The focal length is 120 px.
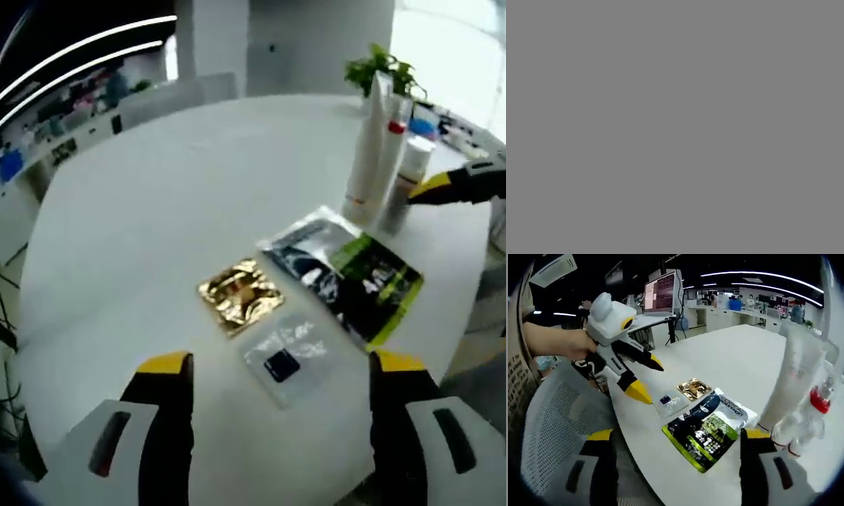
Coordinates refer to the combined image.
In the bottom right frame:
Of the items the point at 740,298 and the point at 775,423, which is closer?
the point at 775,423

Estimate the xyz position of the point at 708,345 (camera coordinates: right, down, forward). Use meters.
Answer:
(0.143, -0.150, 0.497)

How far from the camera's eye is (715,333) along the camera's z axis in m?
0.66

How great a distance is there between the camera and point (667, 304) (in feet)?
1.64

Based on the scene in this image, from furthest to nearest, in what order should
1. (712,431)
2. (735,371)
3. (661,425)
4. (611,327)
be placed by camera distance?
(735,371) > (661,425) > (712,431) > (611,327)

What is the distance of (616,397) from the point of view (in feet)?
0.98

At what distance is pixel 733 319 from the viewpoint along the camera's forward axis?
2078mm

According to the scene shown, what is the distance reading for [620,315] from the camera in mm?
148

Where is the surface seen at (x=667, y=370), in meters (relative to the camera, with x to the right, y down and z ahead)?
(-0.028, -0.030, 0.375)

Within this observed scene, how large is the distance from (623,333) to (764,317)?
2521 millimetres

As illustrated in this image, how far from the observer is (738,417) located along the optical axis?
0.657ft

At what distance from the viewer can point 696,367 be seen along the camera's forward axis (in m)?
0.37

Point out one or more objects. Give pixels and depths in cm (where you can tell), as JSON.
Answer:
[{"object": "pouch", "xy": [710, 426], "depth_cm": 19.8}, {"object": "gold sachet", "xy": [693, 387], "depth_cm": 29.4}, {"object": "mesh chair", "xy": [549, 417]}, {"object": "monitor", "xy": [659, 293], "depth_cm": 51.4}]

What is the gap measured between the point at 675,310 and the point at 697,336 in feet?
0.64

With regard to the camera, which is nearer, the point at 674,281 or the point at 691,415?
the point at 691,415

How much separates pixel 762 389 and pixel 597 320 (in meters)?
0.38

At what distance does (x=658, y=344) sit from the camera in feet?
6.70

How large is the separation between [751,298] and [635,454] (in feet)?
18.58
